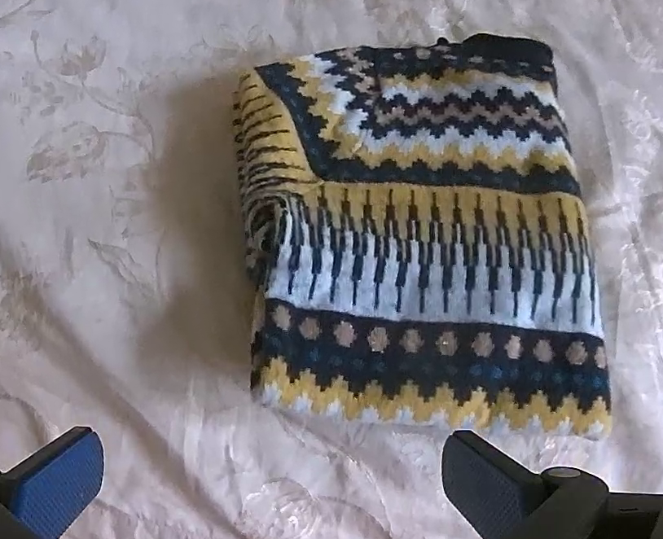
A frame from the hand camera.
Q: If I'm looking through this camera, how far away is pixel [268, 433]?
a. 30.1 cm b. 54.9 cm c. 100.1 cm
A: a
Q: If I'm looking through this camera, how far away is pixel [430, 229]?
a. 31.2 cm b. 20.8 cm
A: a
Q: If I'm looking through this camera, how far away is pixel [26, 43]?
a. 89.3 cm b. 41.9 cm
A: b
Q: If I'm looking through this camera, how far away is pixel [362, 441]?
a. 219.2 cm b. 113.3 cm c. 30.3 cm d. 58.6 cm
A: c
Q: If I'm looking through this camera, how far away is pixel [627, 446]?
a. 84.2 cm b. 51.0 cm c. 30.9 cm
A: c
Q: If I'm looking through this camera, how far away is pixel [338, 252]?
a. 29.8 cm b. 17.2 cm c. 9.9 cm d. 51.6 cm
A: a
